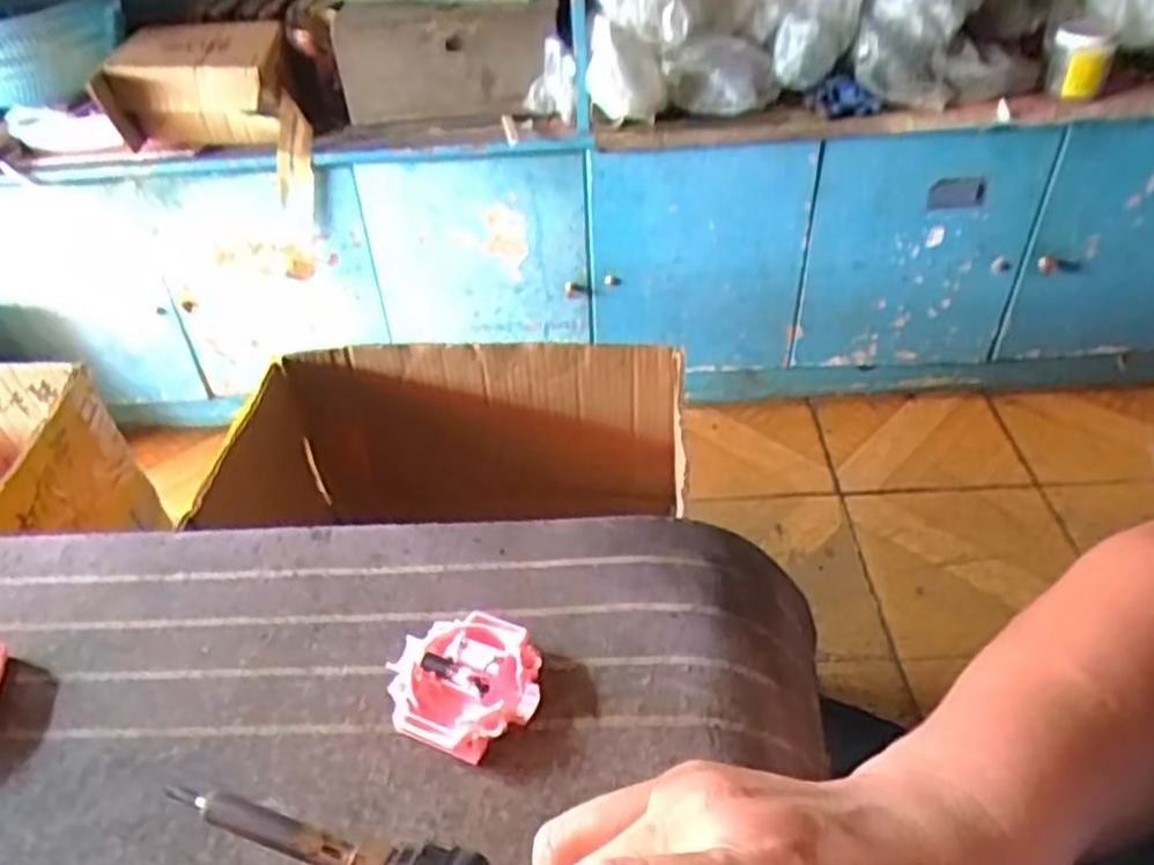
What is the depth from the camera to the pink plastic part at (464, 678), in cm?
30.7
